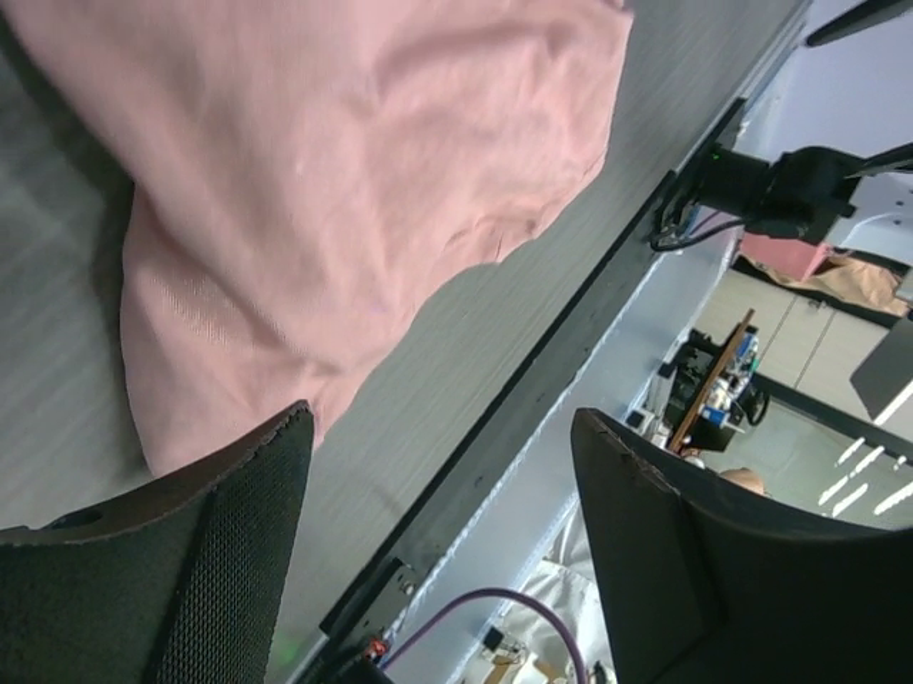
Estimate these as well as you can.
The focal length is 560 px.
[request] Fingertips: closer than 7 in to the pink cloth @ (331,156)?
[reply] Yes
